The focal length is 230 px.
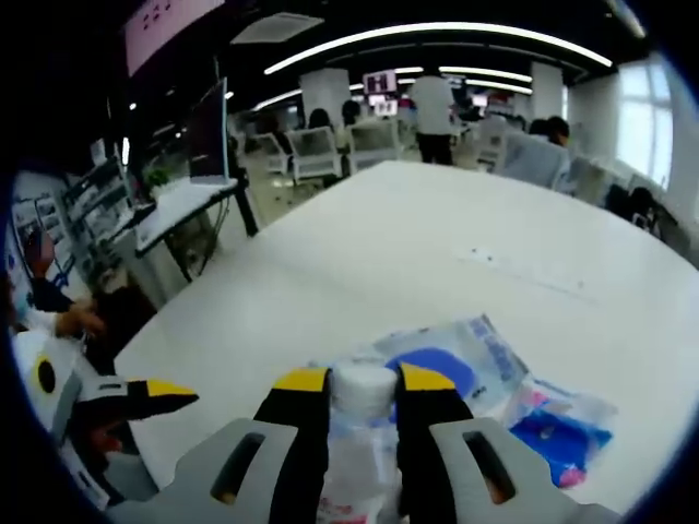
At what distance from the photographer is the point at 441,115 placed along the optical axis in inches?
79.58

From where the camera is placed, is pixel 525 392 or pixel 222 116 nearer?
pixel 525 392

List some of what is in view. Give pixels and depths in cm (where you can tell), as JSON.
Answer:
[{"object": "blue disc", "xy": [459, 366], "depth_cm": 21.6}, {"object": "white cap", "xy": [362, 388], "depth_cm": 8.8}, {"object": "smaller blue packet", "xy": [558, 431]}]

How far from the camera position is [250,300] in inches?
13.80

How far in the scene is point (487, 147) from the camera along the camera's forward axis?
7.859ft

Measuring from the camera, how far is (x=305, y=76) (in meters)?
3.679

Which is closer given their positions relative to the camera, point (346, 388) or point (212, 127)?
point (346, 388)

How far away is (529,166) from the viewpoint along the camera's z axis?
3.504 ft

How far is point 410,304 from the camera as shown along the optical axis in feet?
1.031

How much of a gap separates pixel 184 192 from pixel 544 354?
0.867 m

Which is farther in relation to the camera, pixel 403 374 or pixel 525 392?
pixel 525 392

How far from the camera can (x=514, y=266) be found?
342 millimetres

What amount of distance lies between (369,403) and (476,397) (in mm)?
169

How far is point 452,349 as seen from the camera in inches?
9.20

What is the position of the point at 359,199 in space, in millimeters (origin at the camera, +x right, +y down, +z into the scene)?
(-2, -185, 624)

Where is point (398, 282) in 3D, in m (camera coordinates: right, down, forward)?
(0.058, 0.025, 0.351)

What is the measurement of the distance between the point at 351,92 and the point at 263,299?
553.8 cm

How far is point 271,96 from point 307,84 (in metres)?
0.876
